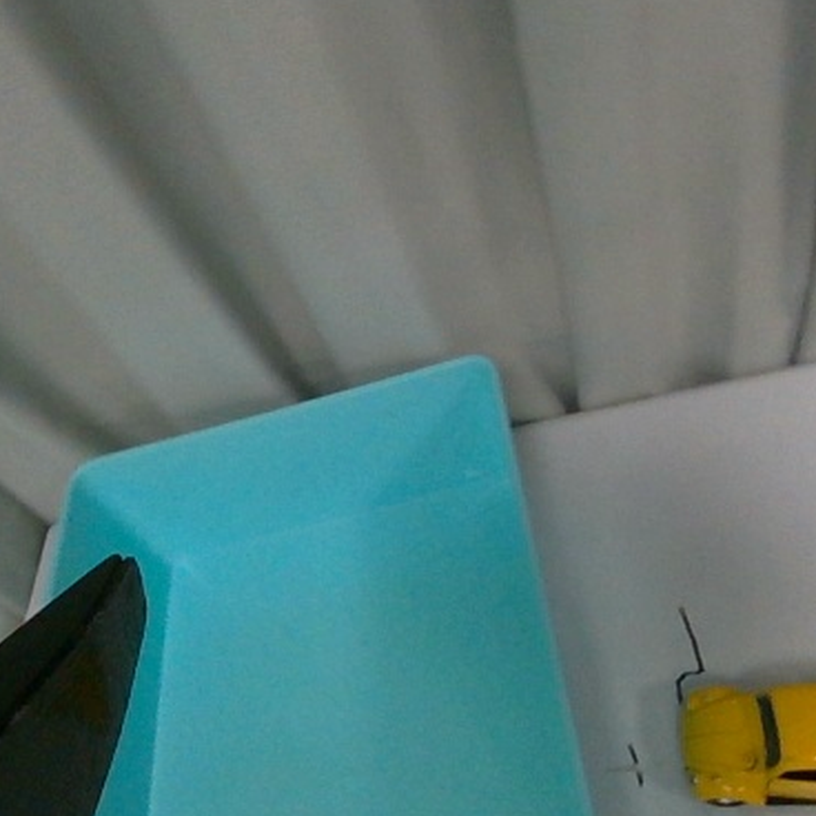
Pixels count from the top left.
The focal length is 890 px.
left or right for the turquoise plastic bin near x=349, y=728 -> Left
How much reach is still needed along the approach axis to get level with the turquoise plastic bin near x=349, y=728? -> ~22.3 cm
